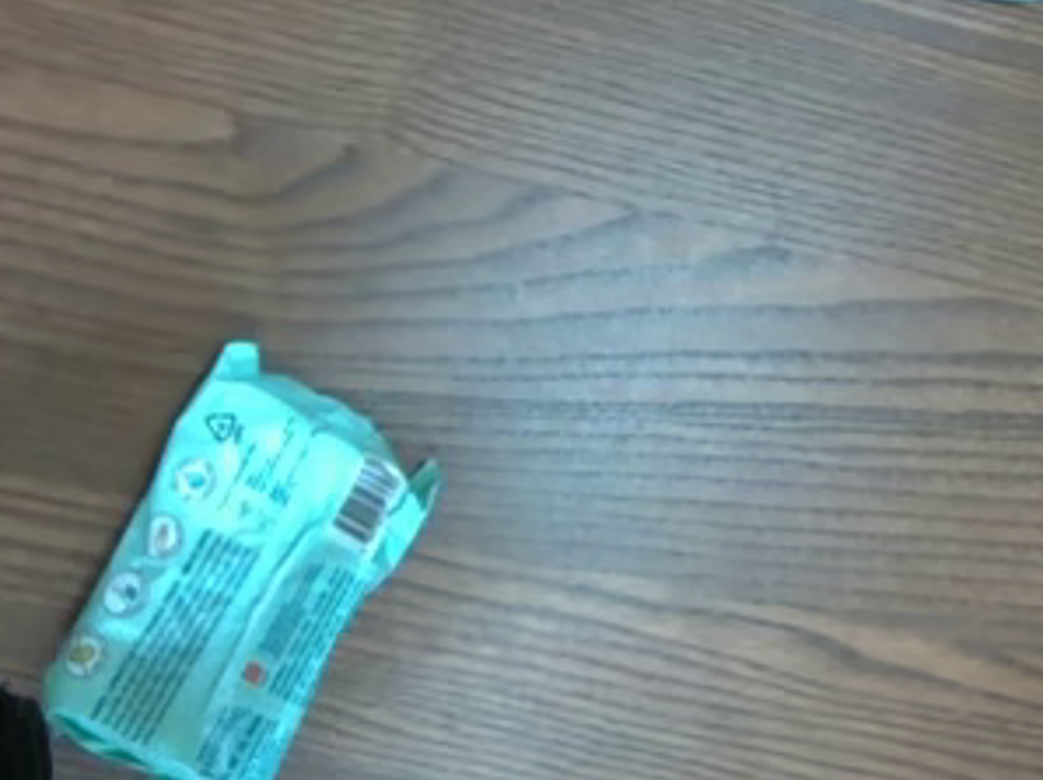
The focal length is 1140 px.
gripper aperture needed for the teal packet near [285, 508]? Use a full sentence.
The teal packet near [285, 508] measures 6.8 centimetres across.
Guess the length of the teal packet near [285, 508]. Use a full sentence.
The real-world length of the teal packet near [285, 508] comes to approximately 11.6 centimetres.
